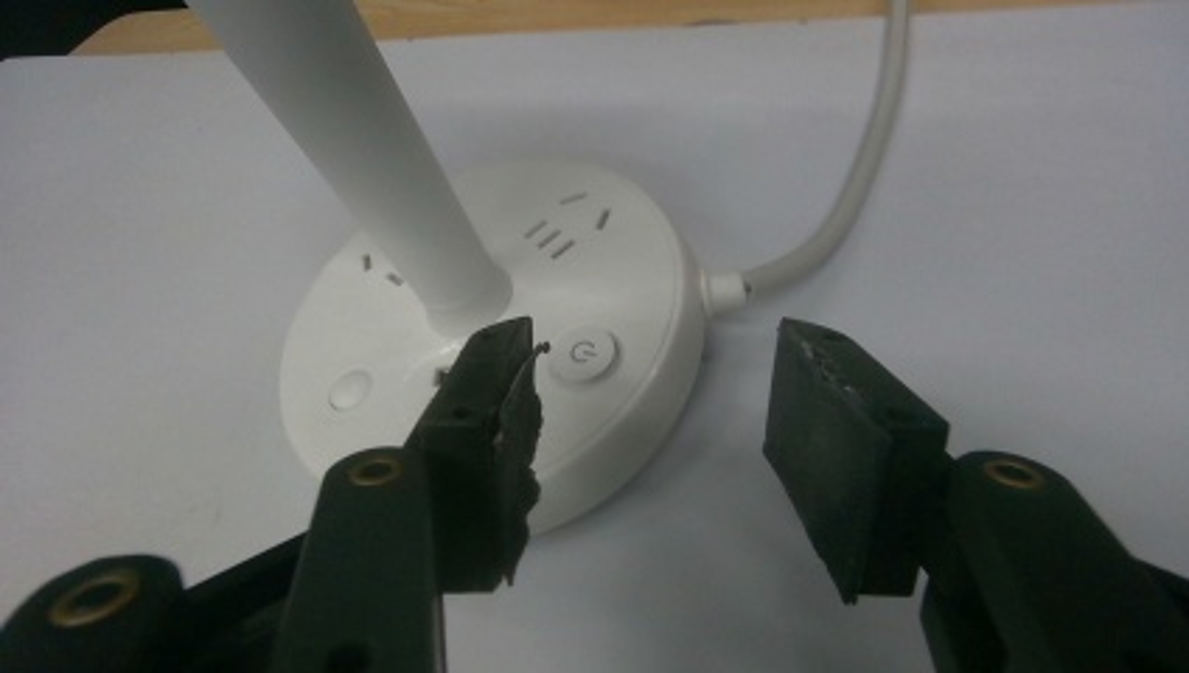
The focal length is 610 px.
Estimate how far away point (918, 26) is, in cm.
22.6
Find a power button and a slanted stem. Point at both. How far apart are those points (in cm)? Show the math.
Power button: pixel (584, 354), depth ≈ 14.2 cm
Slanted stem: pixel (351, 138), depth ≈ 11.2 cm
Difference in the image plane ≈ 5.9 cm
Depth difference = 14.2 - 11.2 = 3.0 cm
Distance = sqrt(difference in the image plane^2 + depth difference^2) = sqrt(5.9^2 + 3.0^2) = 6.6 cm
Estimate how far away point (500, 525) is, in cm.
7.9
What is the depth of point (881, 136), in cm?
19.6
